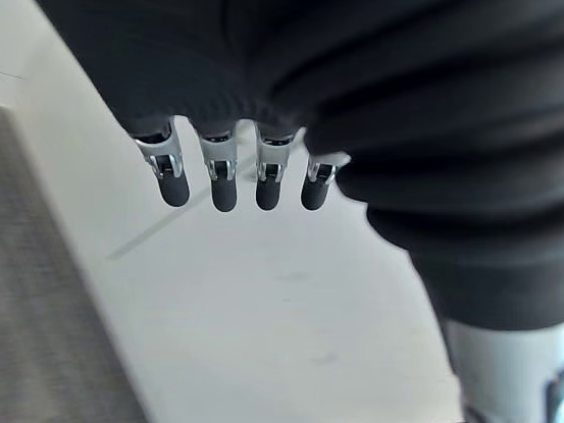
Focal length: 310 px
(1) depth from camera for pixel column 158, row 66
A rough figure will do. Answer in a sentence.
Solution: The range from the camera to pixel column 158, row 66 is 76 mm.
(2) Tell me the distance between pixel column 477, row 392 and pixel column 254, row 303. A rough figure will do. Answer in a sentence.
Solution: A straight line from pixel column 477, row 392 to pixel column 254, row 303 would be 531 mm long.
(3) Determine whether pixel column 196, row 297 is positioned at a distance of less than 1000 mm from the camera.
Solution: Yes.
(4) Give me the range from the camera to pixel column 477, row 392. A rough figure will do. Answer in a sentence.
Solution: Seen from the camera, pixel column 477, row 392 lies at a depth of 81 mm.
